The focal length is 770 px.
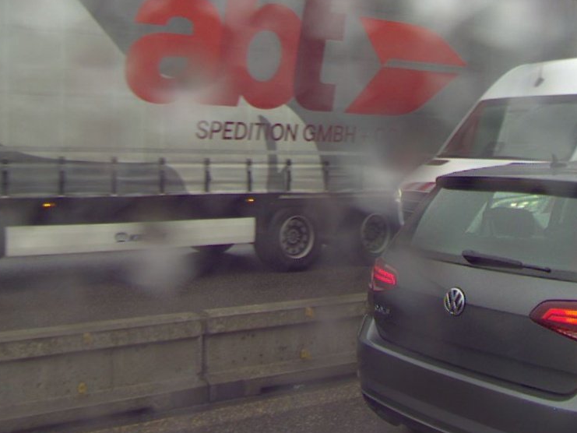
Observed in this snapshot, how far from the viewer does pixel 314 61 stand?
973 centimetres

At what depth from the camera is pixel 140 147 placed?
837cm

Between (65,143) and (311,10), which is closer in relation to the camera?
(65,143)

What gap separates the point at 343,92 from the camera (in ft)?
32.2

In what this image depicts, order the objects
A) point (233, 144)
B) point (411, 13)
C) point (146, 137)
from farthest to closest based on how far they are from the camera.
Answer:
point (411, 13)
point (233, 144)
point (146, 137)

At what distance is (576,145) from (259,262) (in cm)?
380

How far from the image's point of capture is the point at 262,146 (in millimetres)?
9341

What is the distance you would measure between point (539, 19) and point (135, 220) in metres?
6.83

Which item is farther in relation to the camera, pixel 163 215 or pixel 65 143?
pixel 163 215

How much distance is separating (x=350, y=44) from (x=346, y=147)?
1.30 m

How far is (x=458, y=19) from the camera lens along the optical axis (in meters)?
11.1

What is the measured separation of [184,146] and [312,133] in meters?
1.83

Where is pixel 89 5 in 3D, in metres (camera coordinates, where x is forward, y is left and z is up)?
(7.86, 2.13, 2.15)

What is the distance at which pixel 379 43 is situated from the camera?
10.2 meters

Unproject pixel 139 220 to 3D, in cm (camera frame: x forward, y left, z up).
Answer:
(1129, 222, -5)

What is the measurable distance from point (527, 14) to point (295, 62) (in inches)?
175

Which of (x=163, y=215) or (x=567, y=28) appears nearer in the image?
(x=163, y=215)

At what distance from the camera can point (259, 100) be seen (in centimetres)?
932

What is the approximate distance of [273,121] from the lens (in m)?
9.45

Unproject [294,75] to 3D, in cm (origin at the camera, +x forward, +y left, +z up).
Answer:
(954, -7, 170)

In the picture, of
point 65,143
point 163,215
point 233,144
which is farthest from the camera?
point 163,215

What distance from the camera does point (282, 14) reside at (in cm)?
936

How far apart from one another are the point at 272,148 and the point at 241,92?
783 millimetres
